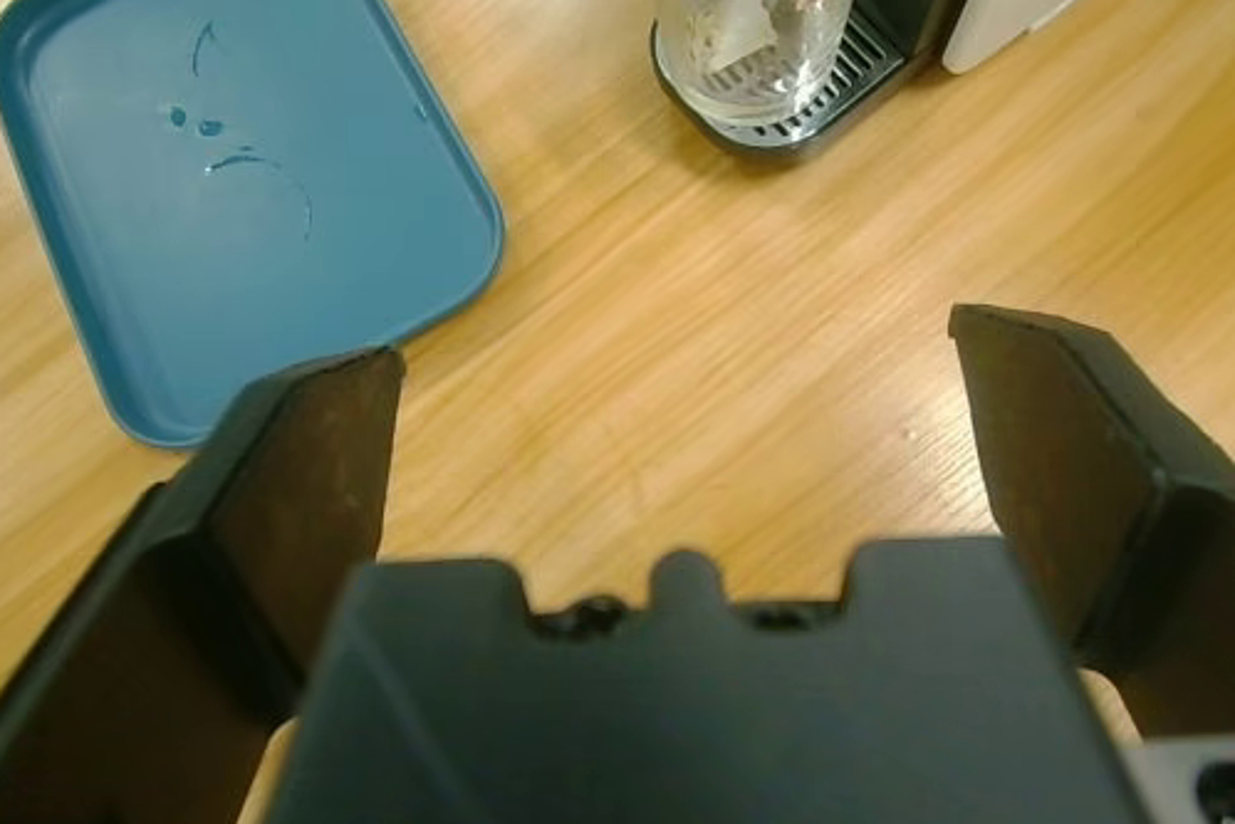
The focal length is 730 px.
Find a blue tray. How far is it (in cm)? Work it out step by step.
Position in the image: (256, 186)
Edge pixels: (48, 244), (415, 59)
Size in the image = √((415 - 48)² + (244 - 59)²) = 411 px
True size ≈ 17.2 cm
Distance from the camera = focal length × true size / size in the image = 730 × 17.2 / 411 = 30.5 cm
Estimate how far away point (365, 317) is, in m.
0.30
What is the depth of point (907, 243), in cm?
29.1
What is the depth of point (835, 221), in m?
0.29
